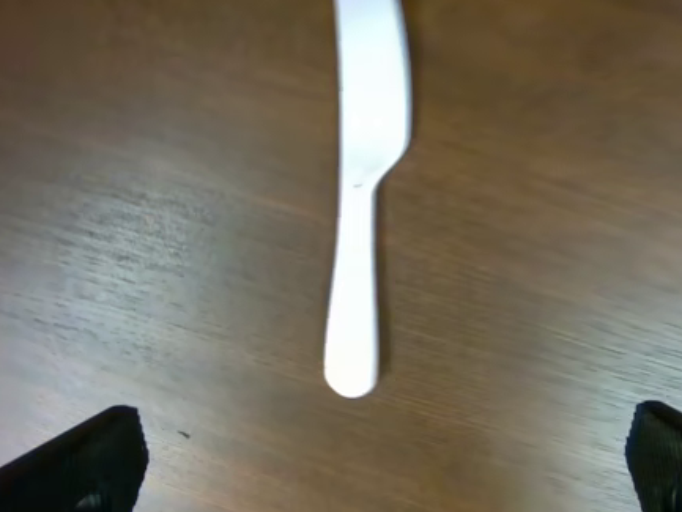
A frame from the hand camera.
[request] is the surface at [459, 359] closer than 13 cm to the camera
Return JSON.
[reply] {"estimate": false}
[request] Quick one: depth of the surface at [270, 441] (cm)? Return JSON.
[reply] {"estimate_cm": 25.0}
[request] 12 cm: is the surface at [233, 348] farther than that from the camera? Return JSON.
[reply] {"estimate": true}
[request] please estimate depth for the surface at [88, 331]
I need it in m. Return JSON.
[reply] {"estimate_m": 0.242}
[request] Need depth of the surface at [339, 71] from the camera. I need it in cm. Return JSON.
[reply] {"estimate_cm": 16.4}
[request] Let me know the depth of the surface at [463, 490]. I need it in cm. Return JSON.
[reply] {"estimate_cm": 23.7}
